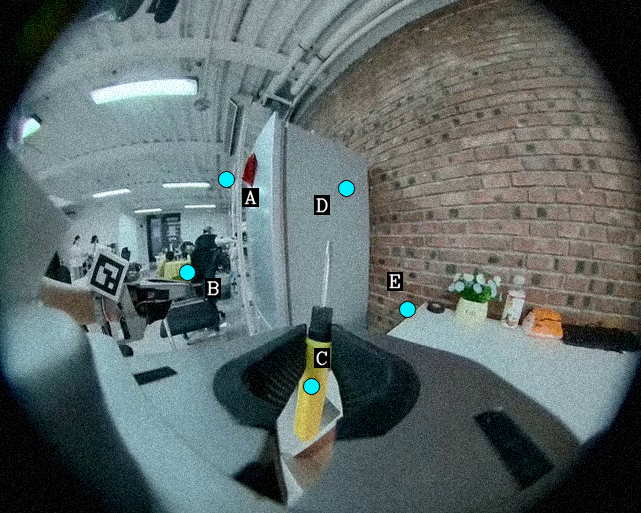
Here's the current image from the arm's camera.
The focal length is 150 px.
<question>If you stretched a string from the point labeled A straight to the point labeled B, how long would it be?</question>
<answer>Approximately 290.0 centimeters.</answer>
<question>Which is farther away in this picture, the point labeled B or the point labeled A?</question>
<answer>The point labeled A is more distant.</answer>
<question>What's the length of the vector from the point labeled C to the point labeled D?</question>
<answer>About 71.6 centimeters apart.</answer>
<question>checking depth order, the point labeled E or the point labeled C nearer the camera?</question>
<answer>The point labeled C is nearer.</answer>
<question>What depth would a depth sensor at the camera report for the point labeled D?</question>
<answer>I'd say 67.1 centimeters.</answer>
